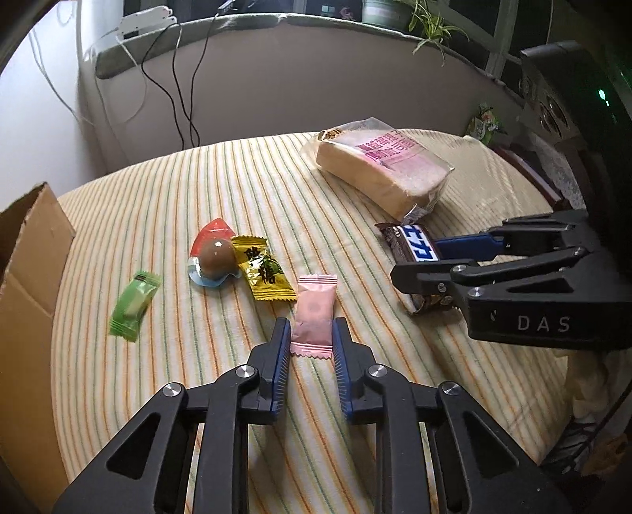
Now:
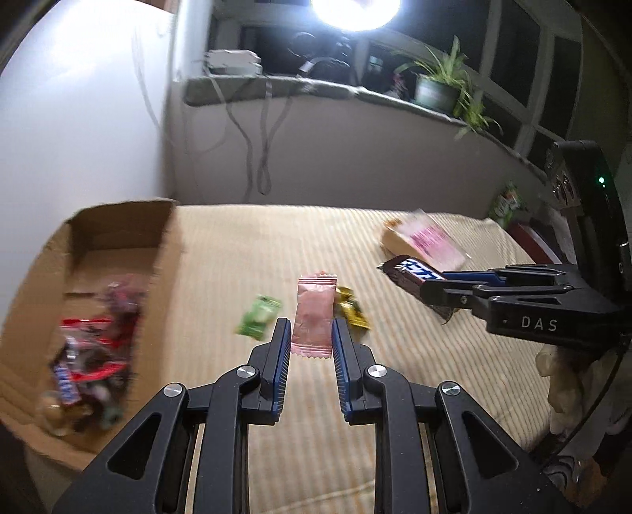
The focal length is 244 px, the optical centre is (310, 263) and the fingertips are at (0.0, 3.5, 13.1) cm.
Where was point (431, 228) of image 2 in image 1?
[390, 135]
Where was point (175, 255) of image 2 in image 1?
[63, 243]
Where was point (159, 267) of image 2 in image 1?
[9, 269]
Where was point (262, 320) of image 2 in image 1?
[133, 311]
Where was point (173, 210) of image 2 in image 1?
[43, 193]
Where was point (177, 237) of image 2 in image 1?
[60, 221]
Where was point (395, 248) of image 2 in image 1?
[338, 168]
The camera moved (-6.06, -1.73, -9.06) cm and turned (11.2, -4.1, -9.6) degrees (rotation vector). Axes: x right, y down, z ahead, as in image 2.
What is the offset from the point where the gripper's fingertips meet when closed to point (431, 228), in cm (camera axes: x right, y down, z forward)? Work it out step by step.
In image 1: (390, 135)
Lens distortion: too large to triangulate
Depth by eye ≈ 30.3 cm
Right of the camera ≈ 16.6 cm
Down from the camera ≈ -4.8 cm
From the fingertips = (right, down, depth) - fingertips = (16.6, -4.8, 30.3) - (0.0, 3.5, 13.1) = (16.6, -8.3, 17.2) cm
Between the fingers? no
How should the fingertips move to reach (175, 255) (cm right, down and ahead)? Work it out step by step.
In image 1: (63, 243)
Lens distortion: too large to triangulate
Depth by eye ≈ 21.8 cm
Right of the camera ≈ -13.5 cm
Down from the camera ≈ -0.8 cm
From the fingertips = (right, down, depth) - fingertips = (-13.5, -0.8, 21.8) - (0.0, 3.5, 13.1) = (-13.5, -4.3, 8.7) cm
Between the fingers? no
